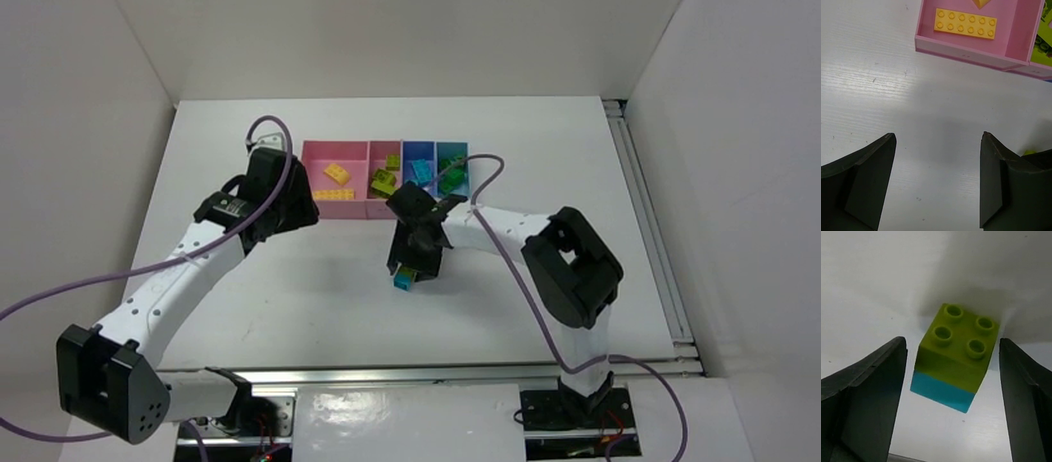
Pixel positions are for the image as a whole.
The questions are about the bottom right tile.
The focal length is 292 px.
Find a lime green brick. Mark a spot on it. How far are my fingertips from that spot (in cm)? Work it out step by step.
Where the fingertips would meet: at (951, 344), depth ~ 14.9 cm
Lime green brick: at (956, 339), depth ~ 13.2 cm
Forward = object depth - fingertip depth = 13.2 - 14.9 = -1.7 cm
Right of the fingertips ~ 0.3 cm
Down from the fingertips ~ -0.5 cm
Straight-line distance = sqrt(forward**2 + right**2 + down**2) = sqrt((-1.7)**2 + 0.3**2 + (-0.5)**2) = 1.8 cm
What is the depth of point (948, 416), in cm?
21.6
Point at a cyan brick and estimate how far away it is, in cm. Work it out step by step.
Location: (940, 390)
Opposite edges: (912, 380), (970, 404)
Span in pixels = sqrt((970 - 912)**2 + (404 - 380)**2) = 63 px
Physical span ~ 3.1 cm
Distance = focal length * physical span / span in pixels = 292 * 3.1 / 63 = 14.4 cm
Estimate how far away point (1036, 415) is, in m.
0.07
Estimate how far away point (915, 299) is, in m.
0.15
